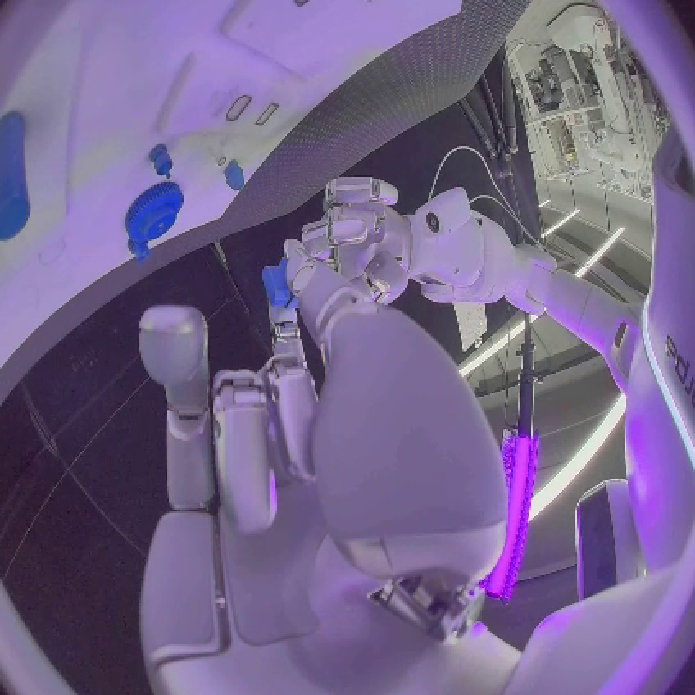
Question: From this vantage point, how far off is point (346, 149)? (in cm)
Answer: ~40.9cm

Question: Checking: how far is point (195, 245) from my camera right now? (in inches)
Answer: ~13.3in

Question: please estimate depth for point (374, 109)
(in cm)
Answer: ~27.6cm

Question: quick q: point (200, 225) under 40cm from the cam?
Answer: Yes

